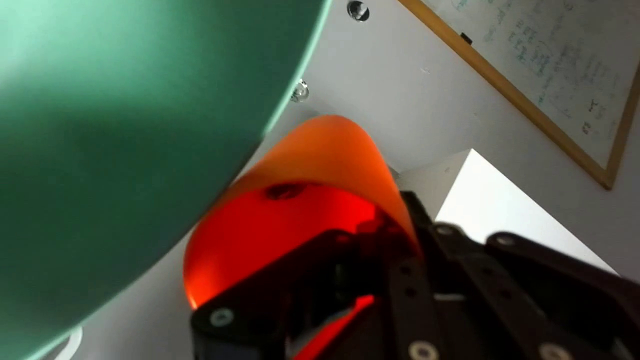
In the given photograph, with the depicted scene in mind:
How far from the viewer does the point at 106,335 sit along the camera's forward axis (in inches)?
27.48

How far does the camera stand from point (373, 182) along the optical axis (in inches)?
5.00

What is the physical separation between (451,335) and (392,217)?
4.1 centimetres

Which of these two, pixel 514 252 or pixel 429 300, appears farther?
pixel 514 252

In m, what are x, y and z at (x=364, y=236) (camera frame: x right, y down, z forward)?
(0.015, 0.020, 0.131)

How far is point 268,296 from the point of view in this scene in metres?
0.093

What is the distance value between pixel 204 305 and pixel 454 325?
60 millimetres

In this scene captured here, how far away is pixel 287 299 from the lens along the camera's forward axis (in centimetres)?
9.3

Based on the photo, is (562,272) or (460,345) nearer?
(460,345)

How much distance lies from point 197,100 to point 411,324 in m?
0.108

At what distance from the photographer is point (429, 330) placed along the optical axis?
74 millimetres

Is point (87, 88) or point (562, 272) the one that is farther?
point (87, 88)

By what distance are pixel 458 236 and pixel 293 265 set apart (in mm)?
58

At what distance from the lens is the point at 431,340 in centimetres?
7.1

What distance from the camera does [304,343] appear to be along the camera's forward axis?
104 millimetres

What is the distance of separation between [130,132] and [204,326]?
9.0cm

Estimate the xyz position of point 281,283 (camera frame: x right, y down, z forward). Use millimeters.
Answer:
(-11, 27, 97)

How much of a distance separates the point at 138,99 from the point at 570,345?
0.149m

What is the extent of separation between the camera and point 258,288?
3.77 inches

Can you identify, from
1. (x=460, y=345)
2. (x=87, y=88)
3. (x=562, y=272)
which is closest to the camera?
(x=460, y=345)

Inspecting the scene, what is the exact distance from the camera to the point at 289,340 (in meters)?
0.094

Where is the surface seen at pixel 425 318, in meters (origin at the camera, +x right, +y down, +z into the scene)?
(0.022, 0.029, 0.077)

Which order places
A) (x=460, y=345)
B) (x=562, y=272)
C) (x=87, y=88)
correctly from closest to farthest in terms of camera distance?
(x=460, y=345) < (x=562, y=272) < (x=87, y=88)
